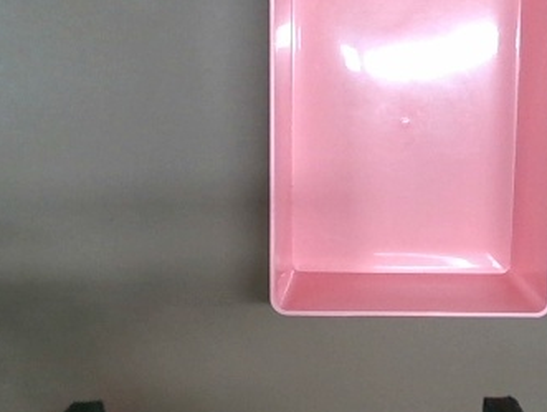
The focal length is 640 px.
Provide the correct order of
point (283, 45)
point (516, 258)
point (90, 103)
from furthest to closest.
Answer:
point (90, 103) → point (516, 258) → point (283, 45)

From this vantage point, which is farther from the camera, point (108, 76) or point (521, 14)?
point (108, 76)

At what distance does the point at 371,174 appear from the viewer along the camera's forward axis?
0.62 m

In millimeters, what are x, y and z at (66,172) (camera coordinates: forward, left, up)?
(657, 204, 34)

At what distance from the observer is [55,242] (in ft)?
2.20

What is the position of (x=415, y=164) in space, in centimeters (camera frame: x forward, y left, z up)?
(61.6, -13.9, 4.1)

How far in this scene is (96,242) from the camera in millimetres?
666

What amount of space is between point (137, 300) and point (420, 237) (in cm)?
29.3

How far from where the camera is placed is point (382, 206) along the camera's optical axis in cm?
62.7

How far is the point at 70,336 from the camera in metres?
0.69

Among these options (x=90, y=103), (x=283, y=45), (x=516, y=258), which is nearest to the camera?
(x=283, y=45)

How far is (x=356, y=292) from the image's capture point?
0.59 meters

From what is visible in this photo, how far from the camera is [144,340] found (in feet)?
2.23

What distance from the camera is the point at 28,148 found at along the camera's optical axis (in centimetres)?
65.7

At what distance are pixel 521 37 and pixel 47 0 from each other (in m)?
0.46

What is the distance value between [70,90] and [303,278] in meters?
0.29

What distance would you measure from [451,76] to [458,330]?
10.00 inches

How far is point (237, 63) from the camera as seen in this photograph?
61.8cm

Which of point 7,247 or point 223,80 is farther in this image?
point 7,247

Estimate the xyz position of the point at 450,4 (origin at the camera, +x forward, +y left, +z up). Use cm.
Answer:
(58.4, -16.7, 19.1)

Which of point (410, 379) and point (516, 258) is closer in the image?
point (516, 258)

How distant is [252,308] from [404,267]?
0.523 feet

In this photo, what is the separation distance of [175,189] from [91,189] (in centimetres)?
8.5
